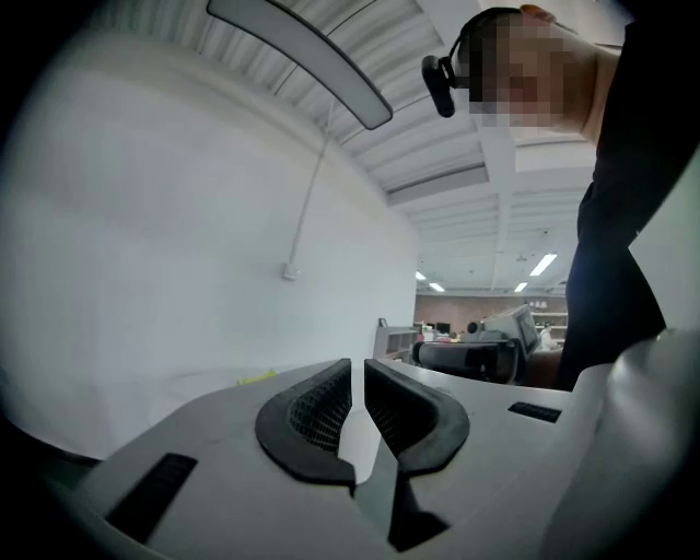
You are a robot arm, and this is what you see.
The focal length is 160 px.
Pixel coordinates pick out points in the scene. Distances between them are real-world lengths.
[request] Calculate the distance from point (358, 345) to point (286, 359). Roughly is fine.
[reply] 70 cm
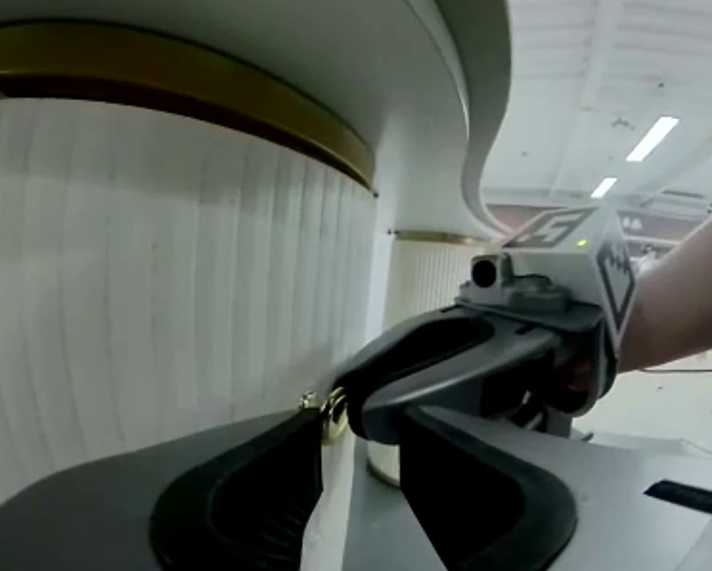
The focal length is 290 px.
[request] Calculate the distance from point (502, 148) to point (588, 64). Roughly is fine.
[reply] 221 cm
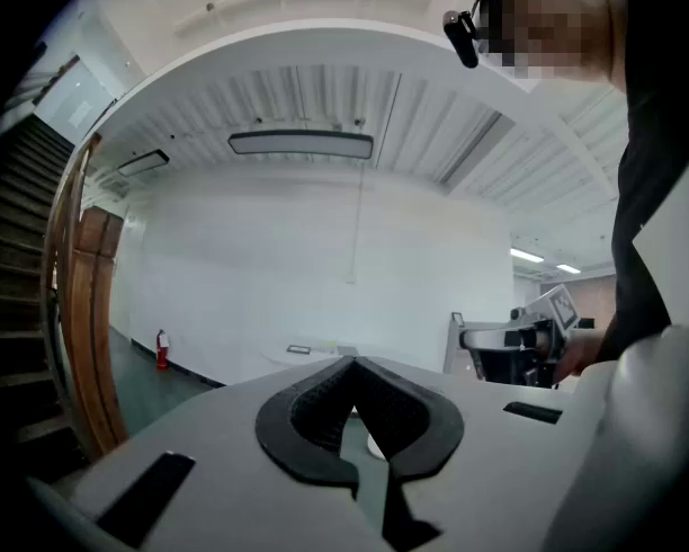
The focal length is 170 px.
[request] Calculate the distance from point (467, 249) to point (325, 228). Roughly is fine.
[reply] 153 cm
